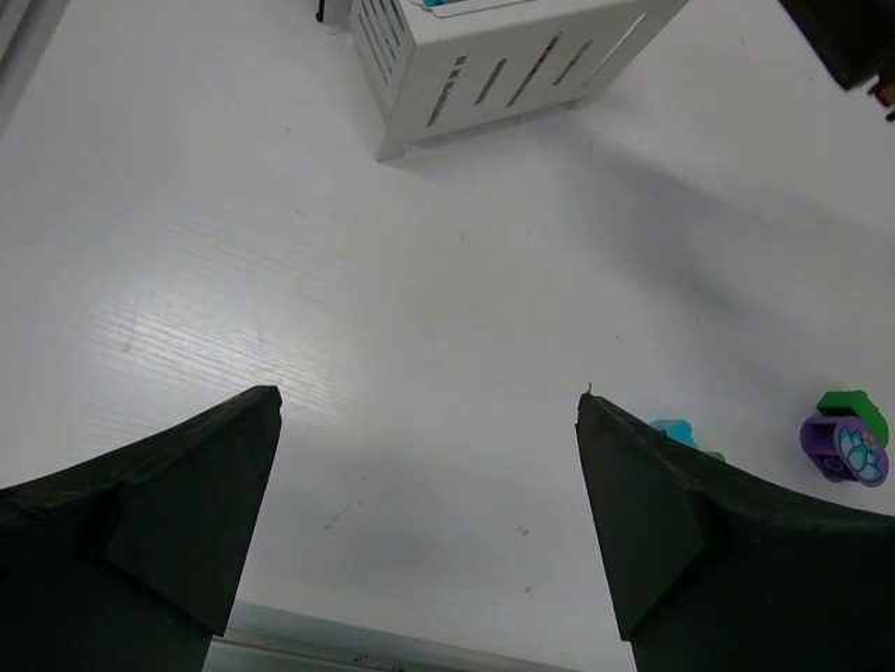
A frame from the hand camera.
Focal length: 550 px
I need to line up with the purple lego. How far sideways, in mm? Answer in a sentence.
The sideways correction needed to align the end effector with the purple lego is 317 mm to the right.

How far ahead of your fingertips is the purple lego, counting only the way the gripper faces, in mm? Answer in a sentence.
The along-axis distance from the fingertips to the purple lego works out to 129 mm.

